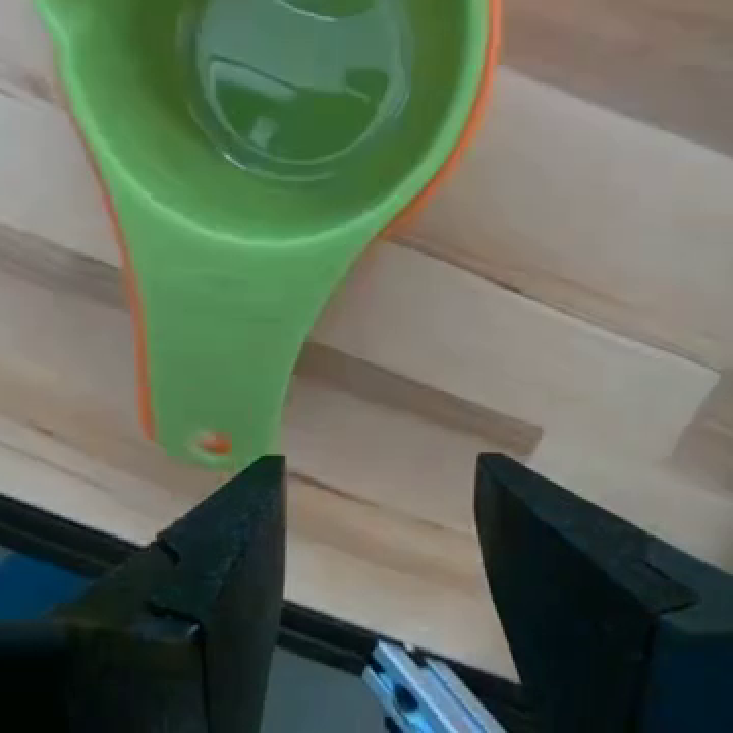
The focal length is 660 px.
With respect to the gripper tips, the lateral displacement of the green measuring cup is 24 mm to the left.
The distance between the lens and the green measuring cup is 177 mm.
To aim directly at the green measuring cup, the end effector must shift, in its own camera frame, up.
